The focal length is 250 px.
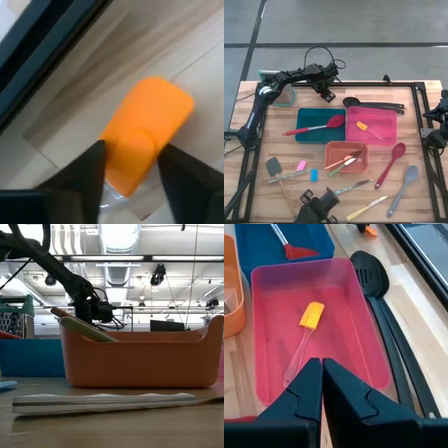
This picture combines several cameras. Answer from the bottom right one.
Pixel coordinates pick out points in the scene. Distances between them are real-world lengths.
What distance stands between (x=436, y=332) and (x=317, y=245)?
0.313 metres

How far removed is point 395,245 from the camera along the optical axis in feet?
1.957

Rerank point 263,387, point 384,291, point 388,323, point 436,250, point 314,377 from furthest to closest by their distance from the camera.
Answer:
point 436,250
point 384,291
point 388,323
point 263,387
point 314,377

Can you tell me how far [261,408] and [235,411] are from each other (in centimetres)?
4.0

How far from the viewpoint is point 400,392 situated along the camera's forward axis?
40.4 cm

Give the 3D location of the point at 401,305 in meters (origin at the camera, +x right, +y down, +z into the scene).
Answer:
(0.127, -0.061, 0.509)

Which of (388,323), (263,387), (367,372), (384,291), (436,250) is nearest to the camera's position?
(263,387)

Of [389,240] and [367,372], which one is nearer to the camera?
[367,372]

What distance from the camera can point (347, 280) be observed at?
48.9 centimetres

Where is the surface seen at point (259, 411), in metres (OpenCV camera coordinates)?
(-0.118, 0.116, 0.372)

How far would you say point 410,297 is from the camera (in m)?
0.520

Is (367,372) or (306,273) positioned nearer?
(367,372)

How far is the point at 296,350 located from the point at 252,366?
0.265 feet

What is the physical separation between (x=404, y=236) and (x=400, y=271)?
0.350 ft

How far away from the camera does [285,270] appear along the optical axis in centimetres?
45.7

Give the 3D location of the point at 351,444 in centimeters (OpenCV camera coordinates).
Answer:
(0.4, 3.0, 7.2)

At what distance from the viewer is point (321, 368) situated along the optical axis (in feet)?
0.309

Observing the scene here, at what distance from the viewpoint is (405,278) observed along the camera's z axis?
0.546 meters

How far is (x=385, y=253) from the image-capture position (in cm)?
58.2

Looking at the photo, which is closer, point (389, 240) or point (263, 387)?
point (263, 387)

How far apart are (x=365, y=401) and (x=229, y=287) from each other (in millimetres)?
480

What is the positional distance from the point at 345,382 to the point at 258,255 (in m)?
0.530

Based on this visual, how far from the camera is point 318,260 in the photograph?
460 millimetres
